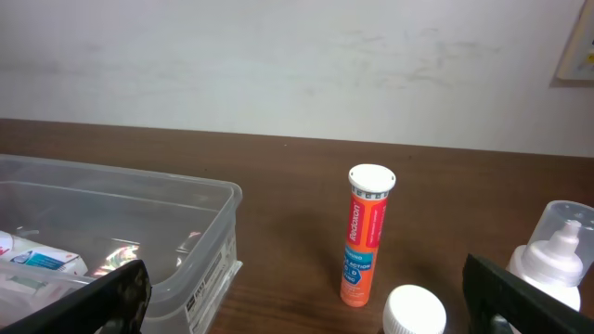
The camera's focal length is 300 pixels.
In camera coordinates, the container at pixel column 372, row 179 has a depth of 8.6 inches.
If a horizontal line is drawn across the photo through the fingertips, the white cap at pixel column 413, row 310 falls below it.
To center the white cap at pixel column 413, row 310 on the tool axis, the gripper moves 2.4 inches right and 2.3 inches down.
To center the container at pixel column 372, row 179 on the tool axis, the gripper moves 2.2 inches right and 1.1 inches down.
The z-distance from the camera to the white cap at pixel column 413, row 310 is 5.9 inches.
